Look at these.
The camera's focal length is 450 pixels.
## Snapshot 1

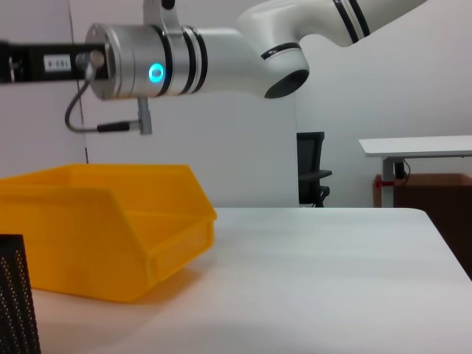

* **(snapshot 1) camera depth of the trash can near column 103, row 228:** 42.7cm
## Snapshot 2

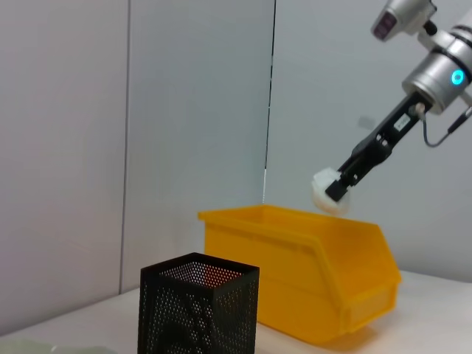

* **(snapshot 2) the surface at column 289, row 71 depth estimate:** 90.6cm
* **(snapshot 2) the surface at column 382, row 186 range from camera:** 83.8cm
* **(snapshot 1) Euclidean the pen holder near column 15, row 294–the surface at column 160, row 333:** 13.2cm
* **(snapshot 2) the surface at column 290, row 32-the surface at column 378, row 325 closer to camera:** the surface at column 378, row 325
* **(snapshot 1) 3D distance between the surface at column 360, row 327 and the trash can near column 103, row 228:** 24.6cm
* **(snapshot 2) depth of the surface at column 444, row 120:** 78.0cm
